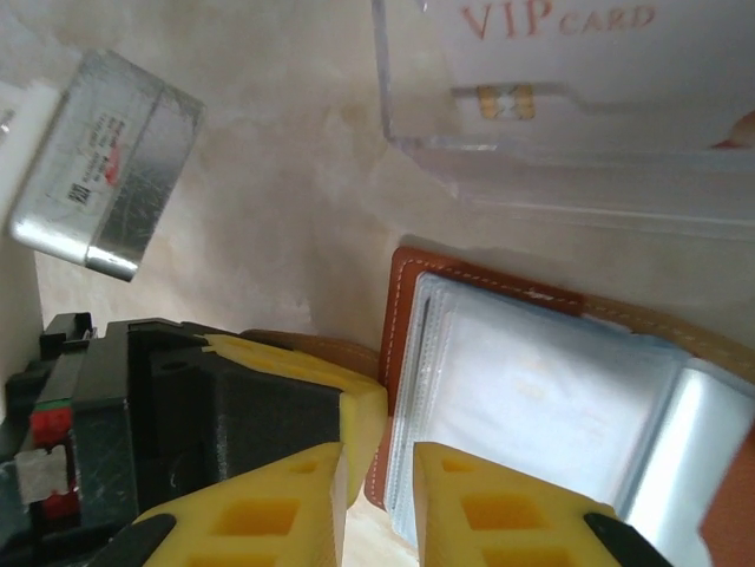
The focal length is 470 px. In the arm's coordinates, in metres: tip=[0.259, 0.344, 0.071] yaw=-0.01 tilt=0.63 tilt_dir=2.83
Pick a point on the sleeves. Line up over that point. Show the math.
Sleeves: pixel (531, 390)
Spot straight below the gripper: (476, 375)
Gap right in the image ≈ 0.015 m
Gap up in the image ≈ -0.001 m
Image right, in the arm's axes = (cos(yaw), sin(yaw)) = (cos(-0.01), sin(-0.01)) = (1.000, -0.010)
Image up, in the arm's axes = (-sin(yaw), cos(yaw)) = (0.010, 1.000)
Move = gap right × image right + gap up × image up = 0.015 × (1.000, -0.010) + (-0.001) × (0.010, 1.000) = (0.015, -0.001) m
Target = tip + move = (0.259, 0.344) + (0.015, -0.001) = (0.274, 0.343) m
Length of the move = √(0.015² + (-0.001)²) = 0.015 m
Lined up before the move (within 0.02 m)? 0.015 < 0.02, so yes
